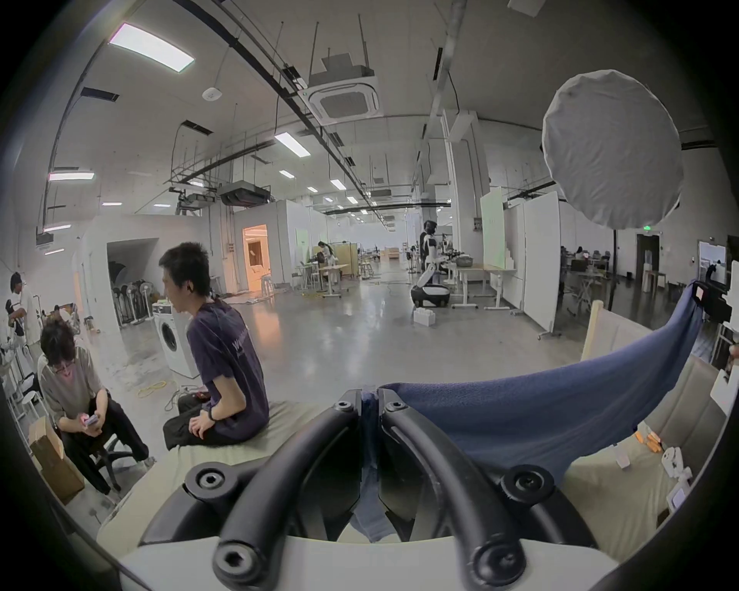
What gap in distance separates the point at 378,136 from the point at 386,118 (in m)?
0.815

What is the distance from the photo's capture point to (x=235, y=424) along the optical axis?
63.6 centimetres

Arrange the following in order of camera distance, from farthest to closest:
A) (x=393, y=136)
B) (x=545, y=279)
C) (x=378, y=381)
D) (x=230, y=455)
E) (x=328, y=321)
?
(x=393, y=136)
(x=328, y=321)
(x=545, y=279)
(x=378, y=381)
(x=230, y=455)

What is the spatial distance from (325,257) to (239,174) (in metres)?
3.982

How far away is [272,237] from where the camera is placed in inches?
255.43

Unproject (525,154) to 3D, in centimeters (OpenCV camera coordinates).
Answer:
(523.5, -479.6, 512.5)

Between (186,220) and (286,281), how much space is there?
4.106 metres

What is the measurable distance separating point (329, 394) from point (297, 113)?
4.060m

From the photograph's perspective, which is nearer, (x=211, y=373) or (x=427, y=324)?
(x=211, y=373)

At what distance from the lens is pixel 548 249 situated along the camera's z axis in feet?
6.931

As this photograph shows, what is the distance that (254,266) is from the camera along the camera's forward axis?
6.804 metres

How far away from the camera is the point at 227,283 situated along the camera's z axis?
20.722ft

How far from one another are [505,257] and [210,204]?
8.327m

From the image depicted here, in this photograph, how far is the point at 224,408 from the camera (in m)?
0.621

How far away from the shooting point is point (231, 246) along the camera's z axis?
6.476m

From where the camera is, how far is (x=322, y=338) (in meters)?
2.977

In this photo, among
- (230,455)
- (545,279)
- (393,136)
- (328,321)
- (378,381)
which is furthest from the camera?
(393,136)

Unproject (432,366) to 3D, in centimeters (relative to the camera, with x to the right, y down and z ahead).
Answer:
(60.2, 67.8, 199.0)

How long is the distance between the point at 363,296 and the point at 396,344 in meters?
2.624

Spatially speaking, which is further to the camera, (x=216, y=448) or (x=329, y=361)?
(x=329, y=361)

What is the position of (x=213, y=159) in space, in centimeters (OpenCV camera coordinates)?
(-488.2, -428.4, 479.8)

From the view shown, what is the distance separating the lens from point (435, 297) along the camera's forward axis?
147.35 inches

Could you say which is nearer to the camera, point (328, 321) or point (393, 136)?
point (328, 321)
